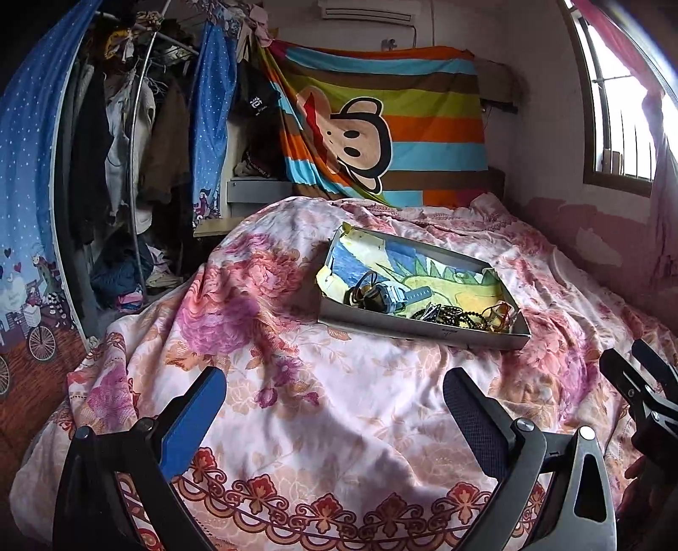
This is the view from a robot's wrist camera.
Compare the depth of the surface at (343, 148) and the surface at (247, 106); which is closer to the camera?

surface at (247, 106)

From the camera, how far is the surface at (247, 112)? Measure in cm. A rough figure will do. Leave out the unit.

110

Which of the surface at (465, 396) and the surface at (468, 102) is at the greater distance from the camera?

surface at (468, 102)

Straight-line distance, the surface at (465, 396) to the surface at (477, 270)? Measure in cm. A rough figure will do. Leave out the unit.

52

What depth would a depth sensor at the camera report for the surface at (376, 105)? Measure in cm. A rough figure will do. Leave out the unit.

133

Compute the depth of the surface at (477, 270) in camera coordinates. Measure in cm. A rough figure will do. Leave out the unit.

52

